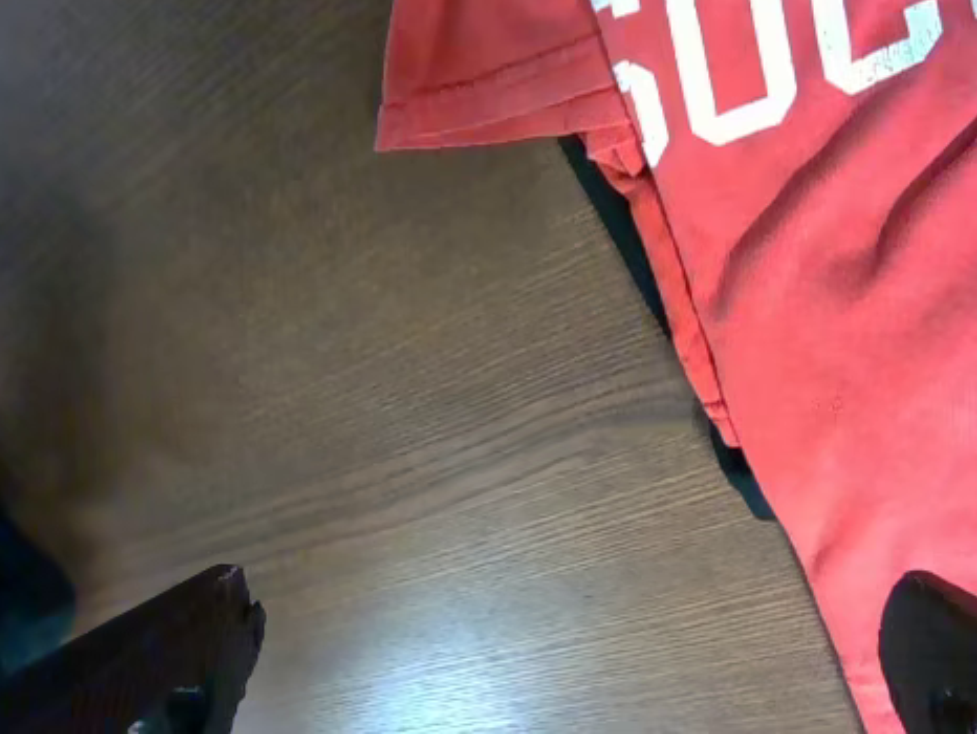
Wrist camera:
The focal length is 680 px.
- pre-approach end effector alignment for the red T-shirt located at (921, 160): 3 inches right, 2 inches up
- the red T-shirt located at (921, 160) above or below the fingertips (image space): above
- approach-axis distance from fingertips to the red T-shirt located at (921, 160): 4 inches
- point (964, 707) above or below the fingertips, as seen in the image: below
